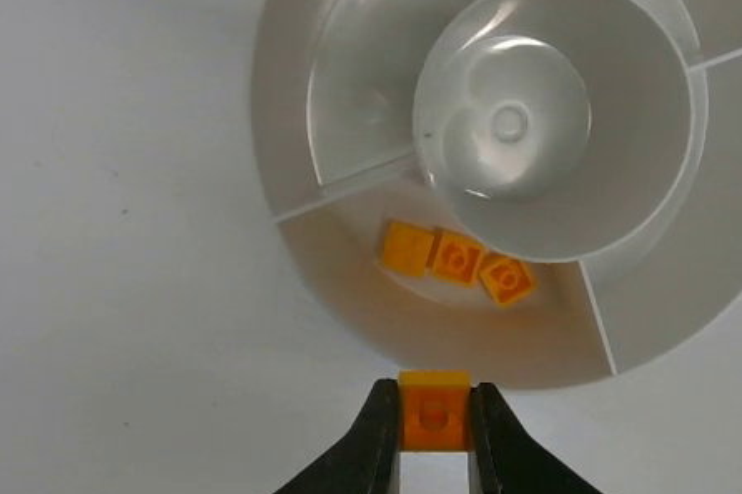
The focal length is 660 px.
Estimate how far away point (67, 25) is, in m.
0.241
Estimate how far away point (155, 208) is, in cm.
26.0
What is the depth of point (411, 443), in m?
0.134
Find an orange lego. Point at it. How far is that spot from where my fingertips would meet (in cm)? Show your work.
Where the fingertips would meet: pixel (437, 392), depth ~ 14.9 cm
Orange lego: pixel (435, 396), depth ~ 13.6 cm
Forward = object depth - fingertip depth = 13.6 - 14.9 = -1.3 cm
Right of the fingertips ~ 0.0 cm
Down from the fingertips ~ -0.1 cm
Total distance = sqrt(forward**2 + right**2 + down**2) = sqrt((-1.3)**2 + 0.0**2 + (-0.1)**2) = 1.3 cm
